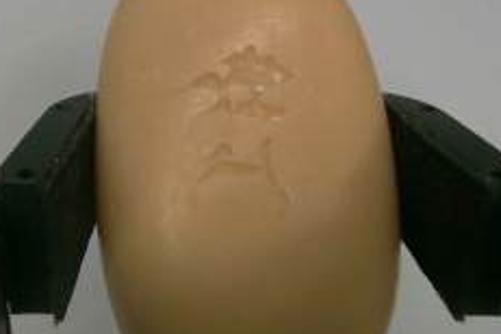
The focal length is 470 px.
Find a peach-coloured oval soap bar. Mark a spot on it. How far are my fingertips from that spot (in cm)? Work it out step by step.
Where the fingertips would meet: pixel (229, 131), depth ≈ 11.4 cm
Peach-coloured oval soap bar: pixel (248, 187), depth ≈ 7.4 cm
Forward = object depth − fingertip depth = 7.4 − 11.4 = -4.0 cm
Right of the fingertips ≈ 0.0 cm
Down from the fingertips ≈ 0.6 cm
Distance = √(forward² + right² + down²) = √((-4.0)² + 0.0² + 0.6²) = 4.0 cm
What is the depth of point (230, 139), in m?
0.076
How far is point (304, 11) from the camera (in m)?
0.085
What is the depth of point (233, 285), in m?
0.071
